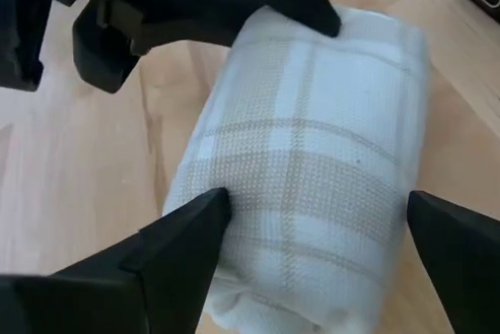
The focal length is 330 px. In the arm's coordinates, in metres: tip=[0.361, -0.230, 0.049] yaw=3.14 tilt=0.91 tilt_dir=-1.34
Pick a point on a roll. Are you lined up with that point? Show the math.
Roll: pixel (314, 141)
Where the gripper would land if lowered vertically: (317, 212)
Error right in the image: about 0.003 m
Error up in the image: about 0.020 m
Image right, in the arm's axes = (cos(yaw), sin(yaw)) = (cos(3.14), sin(3.14)) = (-1.000, 0.002)
Image up, in the arm's axes = (-sin(yaw), cos(yaw)) = (-0.002, -1.000)
Move = error right * image right + error up * image up = 0.003 * (-1.000, 0.002) + 0.020 * (-0.002, -1.000) = (-0.003, -0.020) m
Target = tip + move = (0.361, -0.230) + (-0.003, -0.020) = (0.358, -0.250) m
Distance to move = sqrt((-0.003)^2 + (-0.020)^2) = 0.02022 m
Lined up (within 0.02 m)? 0.02022 >= 0.02, so no
